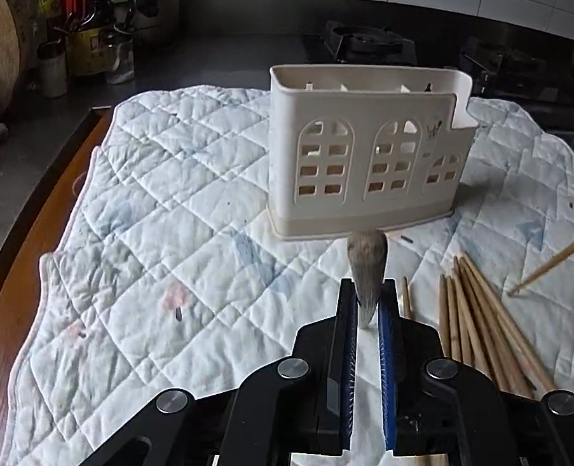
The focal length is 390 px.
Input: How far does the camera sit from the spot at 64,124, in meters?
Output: 0.58
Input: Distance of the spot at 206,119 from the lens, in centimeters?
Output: 54
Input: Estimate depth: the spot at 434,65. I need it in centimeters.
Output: 92
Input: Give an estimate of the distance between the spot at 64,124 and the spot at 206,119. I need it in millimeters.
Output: 277
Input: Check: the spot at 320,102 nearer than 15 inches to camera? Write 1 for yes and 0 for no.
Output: 1
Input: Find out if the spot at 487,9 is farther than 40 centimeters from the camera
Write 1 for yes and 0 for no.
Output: 1
